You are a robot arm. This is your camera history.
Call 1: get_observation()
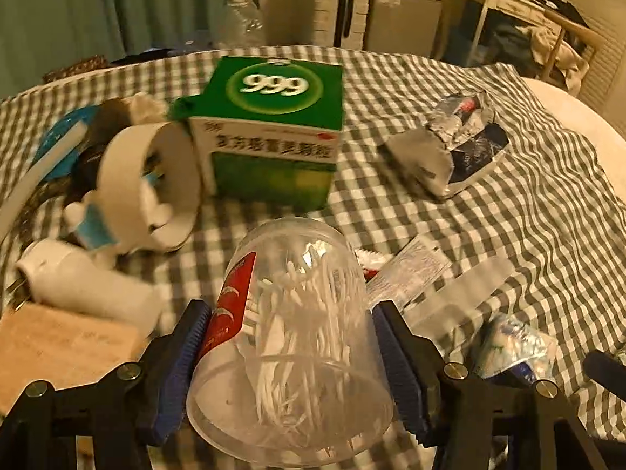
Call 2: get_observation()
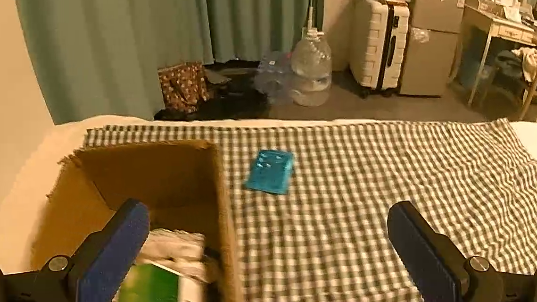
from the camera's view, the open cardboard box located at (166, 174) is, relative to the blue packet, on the left.
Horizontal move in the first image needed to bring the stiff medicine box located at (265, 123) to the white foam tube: left.
